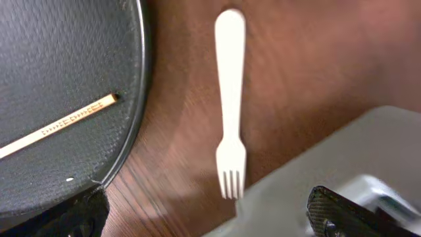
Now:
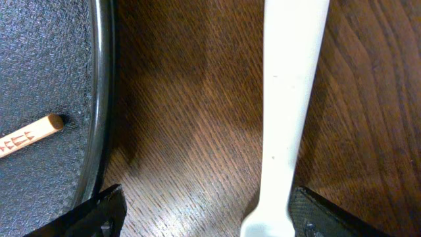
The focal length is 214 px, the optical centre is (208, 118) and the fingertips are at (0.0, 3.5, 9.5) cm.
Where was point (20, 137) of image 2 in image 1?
[96, 105]
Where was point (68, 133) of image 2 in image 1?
[119, 104]
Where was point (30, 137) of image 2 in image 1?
[101, 105]
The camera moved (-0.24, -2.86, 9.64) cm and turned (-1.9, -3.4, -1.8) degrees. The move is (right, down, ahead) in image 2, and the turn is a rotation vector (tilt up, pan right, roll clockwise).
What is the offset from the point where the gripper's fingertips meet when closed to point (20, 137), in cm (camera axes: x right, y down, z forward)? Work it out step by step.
Match in image 1: (96, 105)
Lens distortion: small
Without the rotation = (96, 105) rotated by (1.9, 3.4, 1.8) degrees = (112, 95)
Disparity in x = 112 - 20 = 92 px
Pixels from centre = 112 - 208 = -96 px
Depth = (focal length * move right - pixels from centre * move ahead) / disparity = (214 * (-0.24) - (-96) * 9.64) / 92 = (-51.36 - (-925.44)) / 92 = 874.08 / 92 = 9.5 cm
Right of the camera ≈ -8.5 cm
Down from the camera ≈ 0.8 cm
From the fingertips = (right, down, depth) - fingertips = (-8.5, 0.8, 9.5) - (0.0, 3.5, 9.5) = (-8.5, -2.7, 0.0) cm
Between the fingers? no
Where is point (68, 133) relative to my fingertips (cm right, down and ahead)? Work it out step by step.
Match in image 1: (119, 104)
Lens distortion: small
Without the rotation = (119, 104) rotated by (1.9, 3.4, 1.8) degrees = (134, 95)
Disparity in x = 134 - 68 = 66 px
Pixels from centre = 134 - 208 = -74 px
Depth = (focal length * move right - pixels from centre * move ahead) / disparity = (214 * (-0.24) - (-74) * 9.64) / 66 = (-51.36 - (-713.36)) / 66 = 662 / 66 = 10.0 cm
Right of the camera = (x - centre x) * depth / focal length = (68 - 208) * 10.0 / 214 = -6.5 cm
Down from the camera = (y - centre y) * depth / focal length = (133 - 118) * 10.0 / 214 = 0.7 cm
From the fingertips = (right, down, depth) - fingertips = (-6.5, 0.7, 10.0) - (0.0, 3.5, 9.5) = (-6.5, -2.8, 0.5) cm
Between the fingers? no
